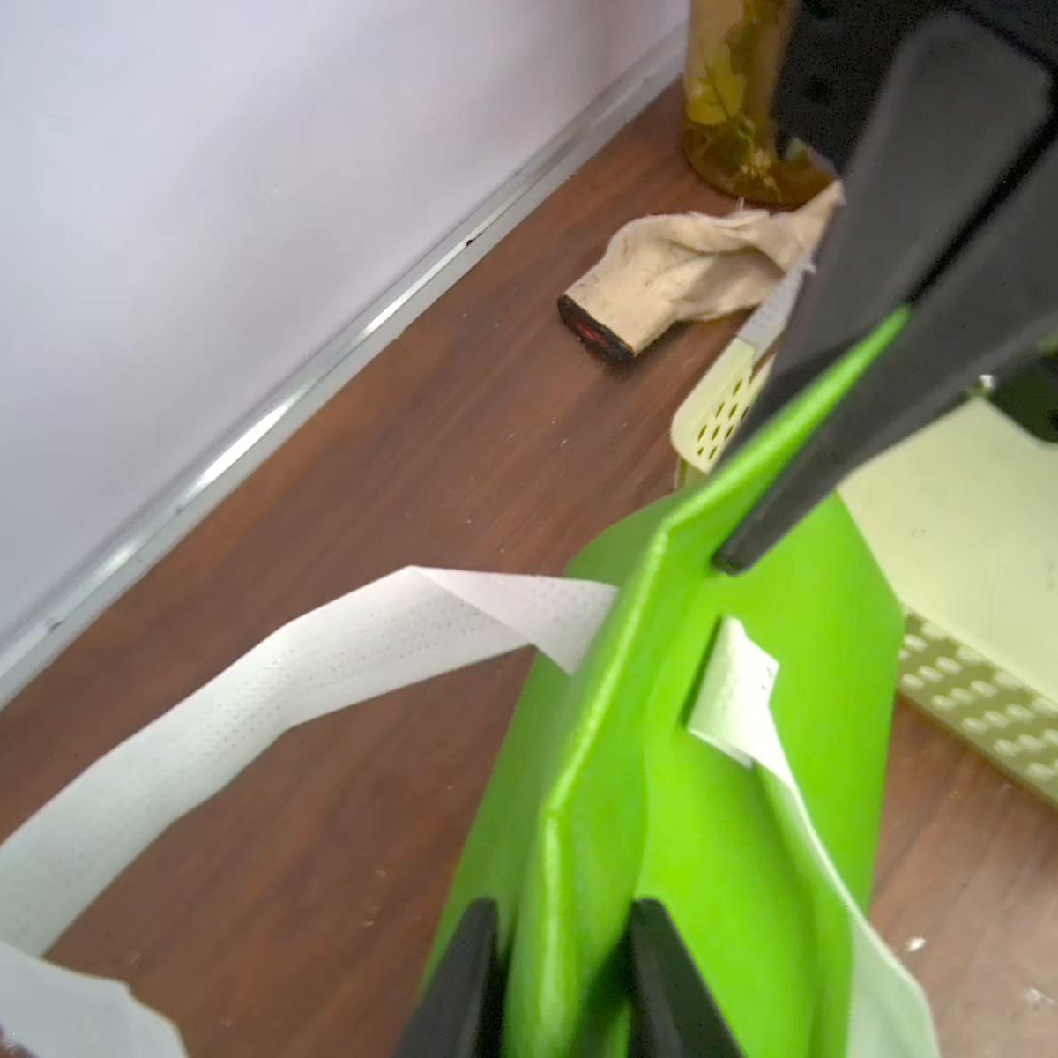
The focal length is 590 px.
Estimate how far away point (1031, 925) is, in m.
0.265
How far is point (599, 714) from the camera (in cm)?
8.7
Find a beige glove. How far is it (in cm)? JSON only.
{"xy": [684, 266], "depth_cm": 38.5}
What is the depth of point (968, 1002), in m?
0.256
